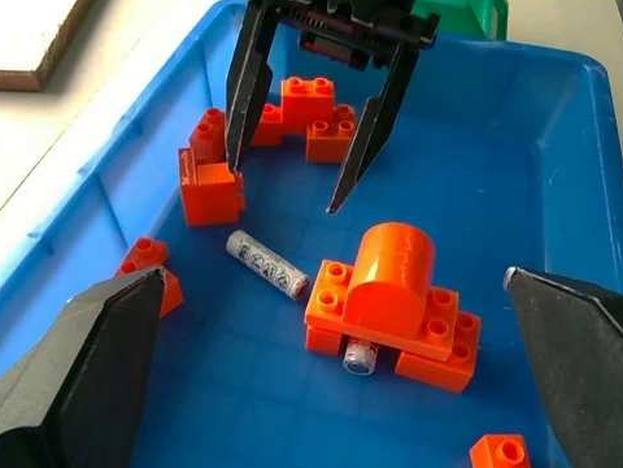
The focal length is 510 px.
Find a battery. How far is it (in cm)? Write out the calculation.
Location: (361, 352)
Opposite edges: (356, 373), (364, 340)
Apparent size = sqrt((364 - 356)^2 + (373 - 340)^2) = 34 px
Real size ≈ 1.5 cm
Depth = focal length * real size / apparent size = 510 * 1.5 / 34 = 22.5 cm
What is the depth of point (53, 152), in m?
0.306
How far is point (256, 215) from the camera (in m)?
0.277
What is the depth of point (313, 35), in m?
0.215
